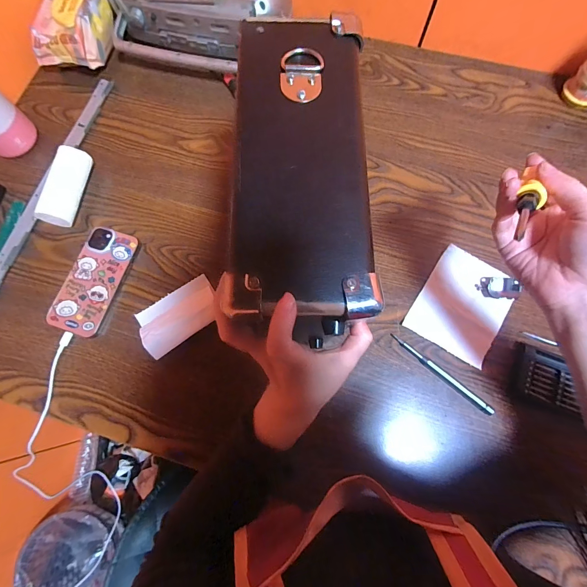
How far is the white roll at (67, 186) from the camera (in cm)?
42.7
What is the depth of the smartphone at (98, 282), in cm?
41.2
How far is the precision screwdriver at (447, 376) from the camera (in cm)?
38.2
